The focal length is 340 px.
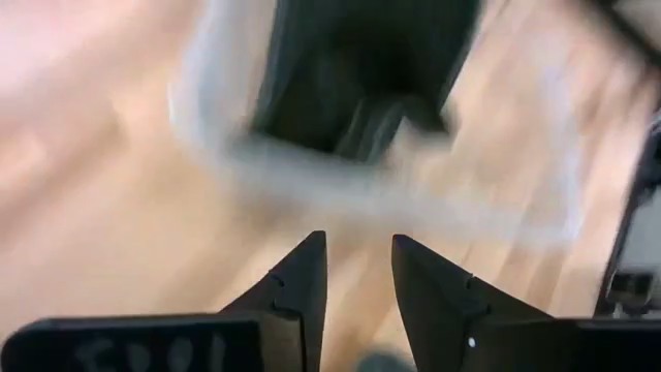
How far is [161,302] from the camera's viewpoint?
0.270 metres

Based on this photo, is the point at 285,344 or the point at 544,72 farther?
the point at 544,72

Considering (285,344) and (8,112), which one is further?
(8,112)

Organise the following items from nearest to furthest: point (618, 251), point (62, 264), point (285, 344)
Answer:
point (285, 344) → point (62, 264) → point (618, 251)

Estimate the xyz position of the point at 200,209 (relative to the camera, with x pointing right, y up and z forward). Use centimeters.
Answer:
(-11.8, -1.8, 29.7)

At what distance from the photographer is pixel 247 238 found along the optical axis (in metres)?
0.303

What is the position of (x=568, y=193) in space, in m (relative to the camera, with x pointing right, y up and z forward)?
(0.313, -0.006, 0.441)

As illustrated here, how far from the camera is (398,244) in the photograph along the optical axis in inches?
3.88

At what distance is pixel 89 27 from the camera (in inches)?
12.14

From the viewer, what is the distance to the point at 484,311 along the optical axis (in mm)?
61

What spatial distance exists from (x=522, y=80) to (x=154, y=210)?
1.623 ft

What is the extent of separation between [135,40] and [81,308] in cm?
24.3

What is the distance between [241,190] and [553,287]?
0.374 m

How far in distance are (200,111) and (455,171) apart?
11.32 inches

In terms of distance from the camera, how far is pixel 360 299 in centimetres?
32.0

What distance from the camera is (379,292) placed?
328 millimetres

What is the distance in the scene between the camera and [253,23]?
14.31 inches

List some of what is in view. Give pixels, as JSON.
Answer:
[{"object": "blurred clear bin", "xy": [392, 196]}]
